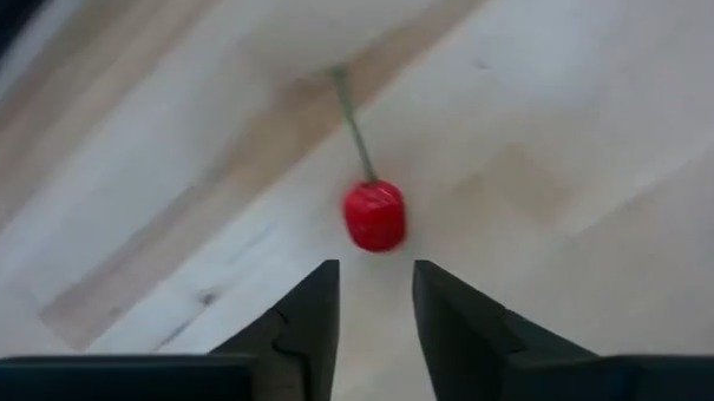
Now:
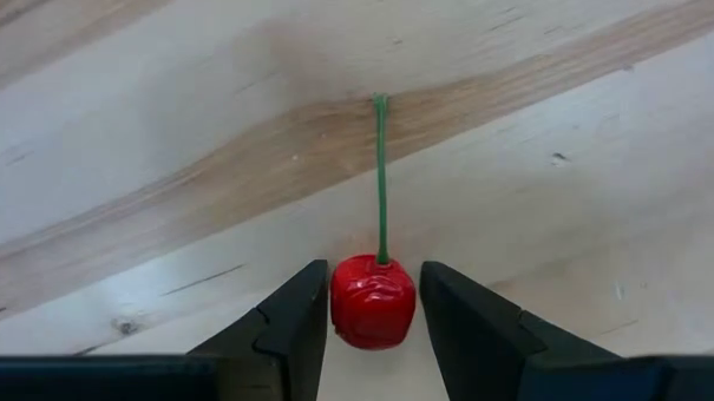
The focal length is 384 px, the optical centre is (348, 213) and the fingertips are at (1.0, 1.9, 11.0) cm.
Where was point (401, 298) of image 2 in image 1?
[392, 203]
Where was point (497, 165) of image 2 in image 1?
[437, 86]
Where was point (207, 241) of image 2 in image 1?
[246, 212]
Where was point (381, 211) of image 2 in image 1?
[362, 148]
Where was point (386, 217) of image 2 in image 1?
[367, 152]
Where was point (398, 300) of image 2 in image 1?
[390, 204]
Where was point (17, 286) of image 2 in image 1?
[123, 288]
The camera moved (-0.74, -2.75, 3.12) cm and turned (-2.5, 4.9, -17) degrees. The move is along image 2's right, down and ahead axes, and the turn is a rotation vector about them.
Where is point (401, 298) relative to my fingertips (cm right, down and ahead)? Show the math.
In image 1: (392, 203)
Lens distortion: small
Corrected for the turn = (392, 203) rotated by (2.5, -4.9, 17) degrees = (363, 195)
Shift in y = 195 - 298 = -103 px
Pixels from centre = 195 - 213 = -18 px
Depth = (focal length * move down - pixels from centre * move ahead) / shift = (384 * (-2.75) - (-18) * 3.12) / (-103) = (-1056 - (-56.16)) / (-103) = -999.84 / (-103) = 9.7 cm
Right of the camera = (x - centre x) * depth / focal length = (401 - 348) * 9.7 / 384 = 1.3 cm
Down from the camera = (y - centre y) * depth / focal length = (298 - 213) * 9.7 / 384 = 2.1 cm
From the fingertips = (right, down, depth) - fingertips = (1.3, 2.1, 9.7) - (1.0, 1.9, 11.0) = (0.3, 0.2, -1.3) cm
Between the fingers? yes
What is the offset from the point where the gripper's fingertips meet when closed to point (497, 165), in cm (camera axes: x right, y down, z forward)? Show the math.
In image 1: (437, 86)
Lens distortion: small
Corrected for the turn = (437, 86) rotated by (2.5, -4.9, 17) degrees = (440, 97)
Shift in y = 97 - 165 = -68 px
Pixels from centre = 97 - 213 = -116 px
Depth = (focal length * move down - pixels from centre * move ahead) / shift = (384 * (-2.75) - (-116) * 3.12) / (-68) = (-1056 - (-361.92)) / (-68) = -694.08 / (-68) = 10.2 cm
Right of the camera = (x - centre x) * depth / focal length = (497 - 348) * 10.2 / 384 = 4.0 cm
Down from the camera = (y - centre y) * depth / focal length = (165 - 213) * 10.2 / 384 = -1.3 cm
From the fingertips = (right, down, depth) - fingertips = (4.0, -1.3, 10.2) - (1.0, 1.9, 11.0) = (3.0, -3.2, -0.8) cm
Between the fingers? no
